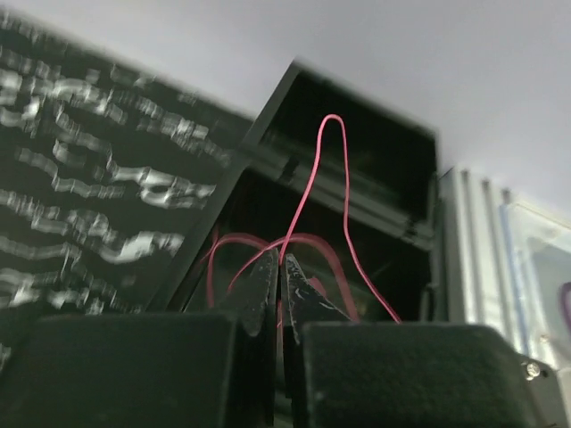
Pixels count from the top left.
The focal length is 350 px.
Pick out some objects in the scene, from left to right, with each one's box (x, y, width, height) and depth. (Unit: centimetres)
- black plastic organizer: [150, 62, 290, 259]; 32.8 cm
- clear plastic container: [508, 203, 63, 171]; 38.7 cm

